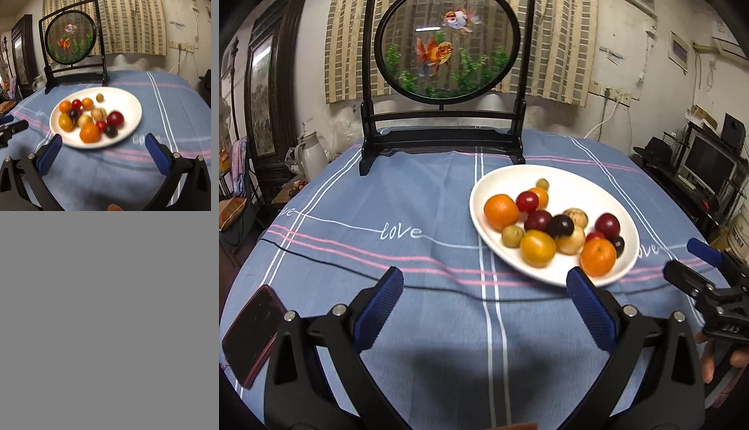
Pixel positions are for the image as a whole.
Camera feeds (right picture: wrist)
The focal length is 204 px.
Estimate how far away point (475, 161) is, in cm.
43.2
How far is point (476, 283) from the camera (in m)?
0.21
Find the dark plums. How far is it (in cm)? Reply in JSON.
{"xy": [561, 225], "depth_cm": 20.6}
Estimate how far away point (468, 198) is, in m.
0.32
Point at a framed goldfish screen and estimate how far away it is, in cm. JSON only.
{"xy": [448, 50], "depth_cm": 31.0}
